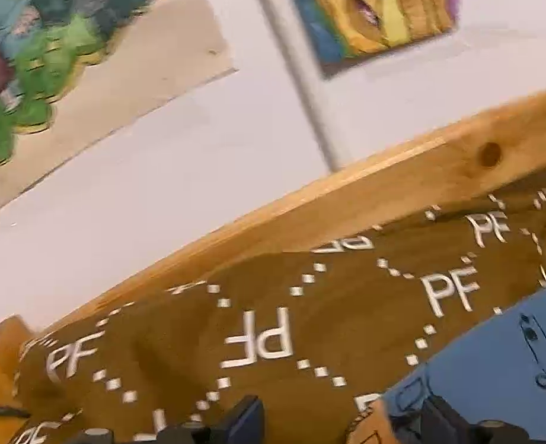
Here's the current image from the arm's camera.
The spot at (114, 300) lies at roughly 281 millimeters from the camera.
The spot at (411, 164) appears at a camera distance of 286 millimeters.
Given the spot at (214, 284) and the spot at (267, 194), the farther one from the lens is the spot at (267, 194).
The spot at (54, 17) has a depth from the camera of 280 millimeters.
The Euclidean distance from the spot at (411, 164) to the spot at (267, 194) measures 118 millimeters.
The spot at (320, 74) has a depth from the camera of 326 millimeters.
